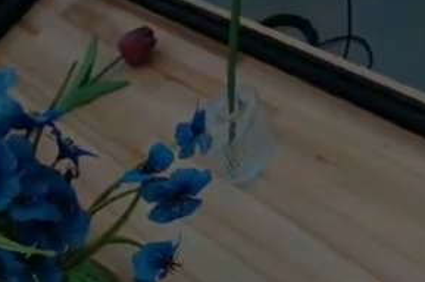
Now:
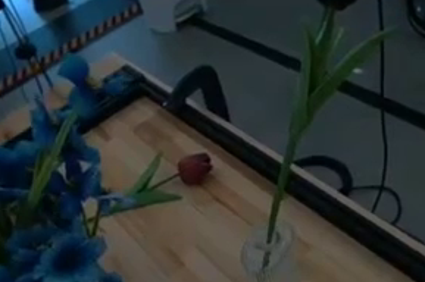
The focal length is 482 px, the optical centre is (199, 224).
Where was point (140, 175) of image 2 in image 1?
[79, 66]
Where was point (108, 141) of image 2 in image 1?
[36, 35]
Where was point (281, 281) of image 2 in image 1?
[253, 153]
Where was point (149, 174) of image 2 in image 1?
[88, 62]
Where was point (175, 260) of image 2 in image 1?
[136, 154]
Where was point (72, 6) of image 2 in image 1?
out of view
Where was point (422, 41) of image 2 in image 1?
out of view
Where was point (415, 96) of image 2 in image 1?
out of view
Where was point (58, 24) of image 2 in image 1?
out of view
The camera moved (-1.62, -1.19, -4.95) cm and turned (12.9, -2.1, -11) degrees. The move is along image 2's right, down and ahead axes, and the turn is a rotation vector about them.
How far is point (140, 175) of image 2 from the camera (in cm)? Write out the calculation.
Match in image 1: (79, 66)
Lens distortion: small
Corrected for the turn = (79, 66) rotated by (-12.9, 2.1, 11) degrees = (123, 163)
Disparity in x = 123 - 140 = -17 px
Pixels from centre = 123 - 199 = -76 px
Depth = (focal length · move right - pixels from centre · move ahead) / disparity = (482 · (-1.62) - (-76) · (-4.95)) / (-17) = (-780.84 - 376.2) / (-17) = -1157.04 / (-17) = 68.1 cm
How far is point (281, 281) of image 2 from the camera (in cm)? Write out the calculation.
Match in image 1: (253, 153)
Lens distortion: small
Corrected for the turn = (253, 153) rotated by (-12.9, 2.1, 11) degrees = (273, 275)
Disparity in x = 273 - 281 = -8 px, too small to triangulate
Depth by eye ≈ 49.0 cm
